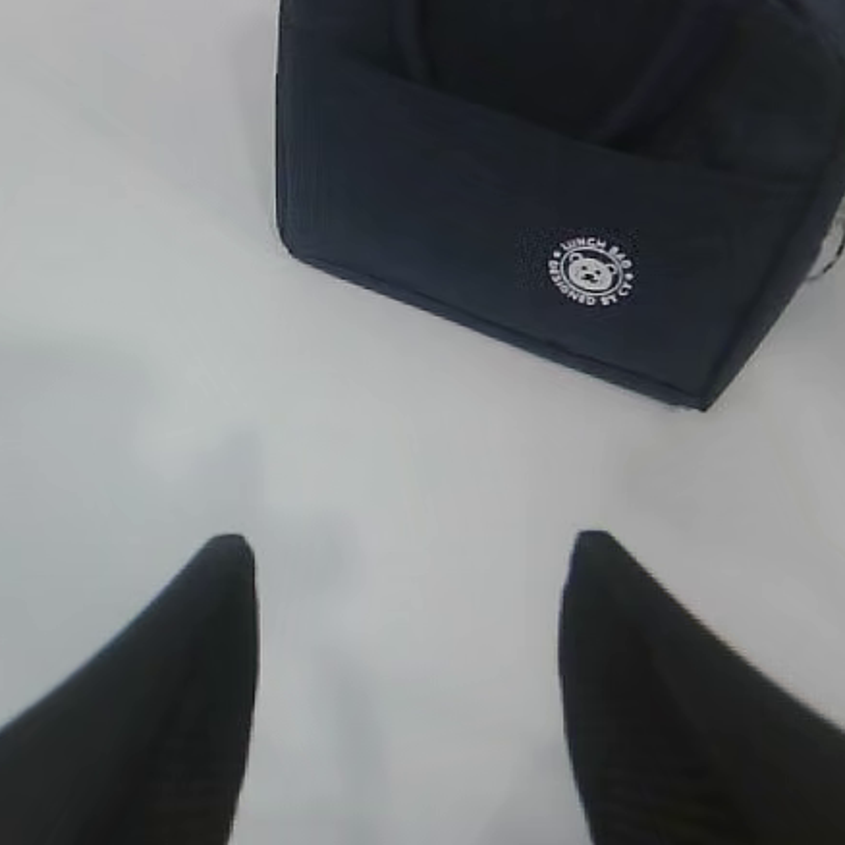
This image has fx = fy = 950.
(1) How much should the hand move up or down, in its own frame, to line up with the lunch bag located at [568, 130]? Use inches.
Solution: up by 0.9 inches
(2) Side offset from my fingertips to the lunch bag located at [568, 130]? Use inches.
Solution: right by 2.4 inches
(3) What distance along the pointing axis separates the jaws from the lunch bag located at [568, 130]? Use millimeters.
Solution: 250 millimeters
